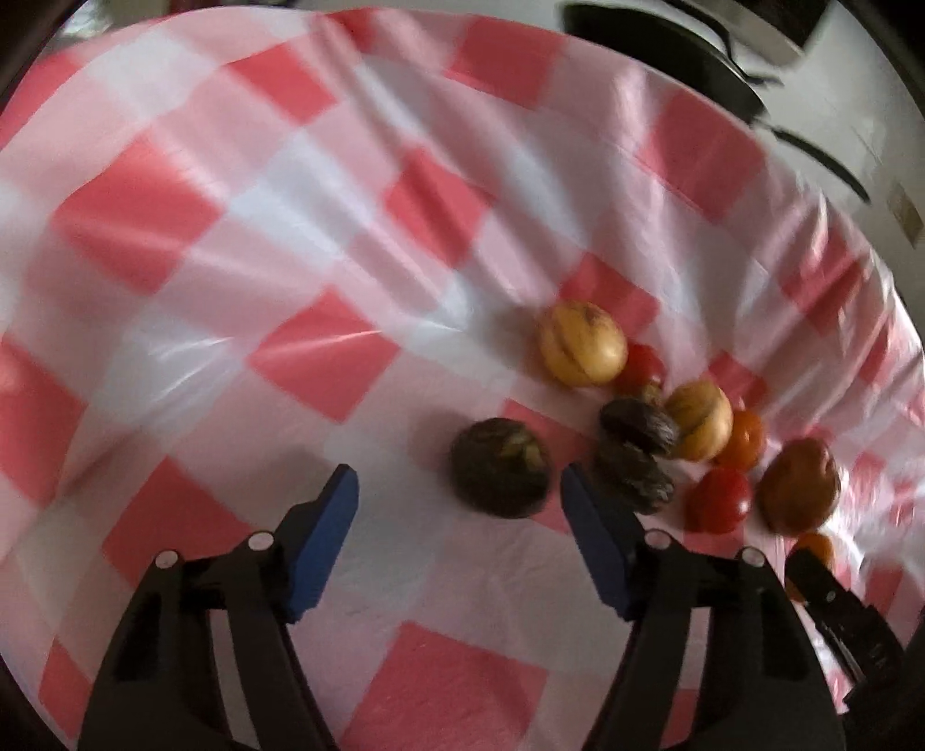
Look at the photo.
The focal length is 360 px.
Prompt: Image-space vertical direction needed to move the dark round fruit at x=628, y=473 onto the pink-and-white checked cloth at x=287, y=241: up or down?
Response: up

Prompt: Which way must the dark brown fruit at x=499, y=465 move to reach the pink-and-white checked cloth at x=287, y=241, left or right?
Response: left

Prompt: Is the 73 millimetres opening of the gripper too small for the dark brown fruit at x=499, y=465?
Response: no

